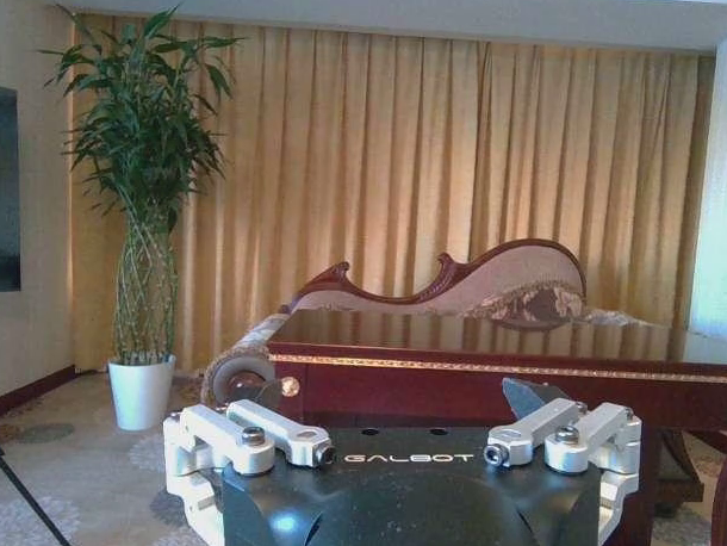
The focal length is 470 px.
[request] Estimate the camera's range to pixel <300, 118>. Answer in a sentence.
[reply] Seen from the camera, pixel <300, 118> lies at a depth of 120.9 inches.
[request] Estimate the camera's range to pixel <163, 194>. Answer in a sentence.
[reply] Seen from the camera, pixel <163, 194> lies at a depth of 95.7 inches.
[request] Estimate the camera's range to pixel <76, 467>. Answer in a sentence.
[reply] Seen from the camera, pixel <76, 467> lies at a depth of 79.6 inches.
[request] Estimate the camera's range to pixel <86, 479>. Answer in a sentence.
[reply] Seen from the camera, pixel <86, 479> lies at a depth of 76.0 inches.
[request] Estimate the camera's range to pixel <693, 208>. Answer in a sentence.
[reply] Seen from the camera, pixel <693, 208> lies at a depth of 123.8 inches.
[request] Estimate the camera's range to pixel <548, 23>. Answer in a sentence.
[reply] Seen from the camera, pixel <548, 23> lies at a depth of 104.1 inches.
